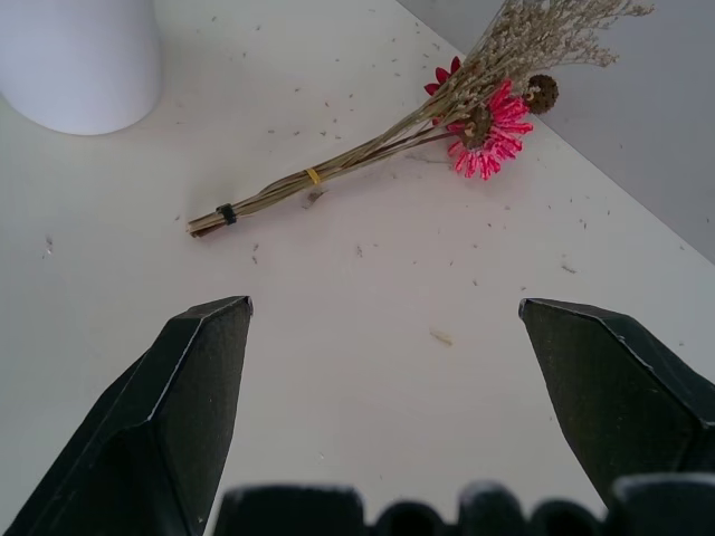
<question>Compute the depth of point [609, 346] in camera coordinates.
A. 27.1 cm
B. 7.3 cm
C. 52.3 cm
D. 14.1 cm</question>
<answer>B.</answer>
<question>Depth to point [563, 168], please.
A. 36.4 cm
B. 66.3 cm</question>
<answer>A.</answer>
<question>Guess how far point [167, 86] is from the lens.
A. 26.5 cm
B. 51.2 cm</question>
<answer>A.</answer>
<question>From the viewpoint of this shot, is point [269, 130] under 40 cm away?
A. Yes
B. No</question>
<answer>A.</answer>
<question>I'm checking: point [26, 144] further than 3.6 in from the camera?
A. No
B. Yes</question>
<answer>B.</answer>
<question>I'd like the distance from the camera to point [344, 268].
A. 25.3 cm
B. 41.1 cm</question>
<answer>A.</answer>
